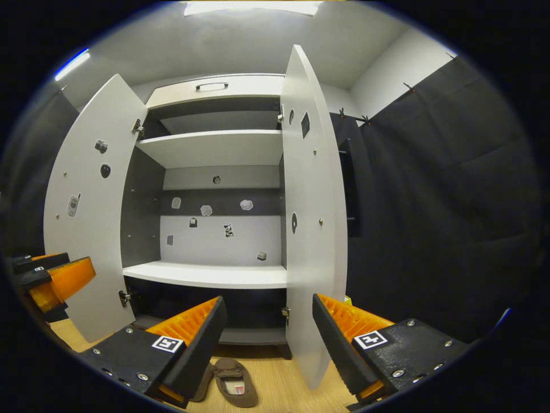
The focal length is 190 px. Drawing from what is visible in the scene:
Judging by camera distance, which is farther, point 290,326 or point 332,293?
point 290,326

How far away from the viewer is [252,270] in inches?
22.87

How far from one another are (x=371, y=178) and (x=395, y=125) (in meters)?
0.41

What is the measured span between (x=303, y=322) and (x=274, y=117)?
2.413 ft

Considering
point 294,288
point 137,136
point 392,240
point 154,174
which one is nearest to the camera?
point 294,288

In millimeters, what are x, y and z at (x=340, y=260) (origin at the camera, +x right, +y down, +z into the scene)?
(67, 62, 172)

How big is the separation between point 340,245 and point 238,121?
68.7 centimetres

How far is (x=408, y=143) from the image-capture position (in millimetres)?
729

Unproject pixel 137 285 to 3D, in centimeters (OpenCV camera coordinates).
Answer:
(-46.2, 30.1, 42.8)

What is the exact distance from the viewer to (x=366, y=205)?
0.90 meters

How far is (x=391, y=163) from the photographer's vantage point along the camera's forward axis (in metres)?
0.85

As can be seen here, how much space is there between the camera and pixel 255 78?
482 mm

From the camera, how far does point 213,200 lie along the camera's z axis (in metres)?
0.72

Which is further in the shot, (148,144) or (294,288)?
(148,144)

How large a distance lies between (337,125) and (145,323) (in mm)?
1474

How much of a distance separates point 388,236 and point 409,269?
0.779ft

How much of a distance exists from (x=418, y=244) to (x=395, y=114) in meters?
0.84

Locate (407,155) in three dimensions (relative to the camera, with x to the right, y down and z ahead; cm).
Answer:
(70.4, -31.0, 74.0)

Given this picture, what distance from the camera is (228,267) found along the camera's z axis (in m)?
0.62

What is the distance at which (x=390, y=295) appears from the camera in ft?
2.31

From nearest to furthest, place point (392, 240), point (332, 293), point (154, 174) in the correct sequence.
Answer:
point (332, 293), point (154, 174), point (392, 240)

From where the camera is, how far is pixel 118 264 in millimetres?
360

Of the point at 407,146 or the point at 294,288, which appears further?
the point at 407,146
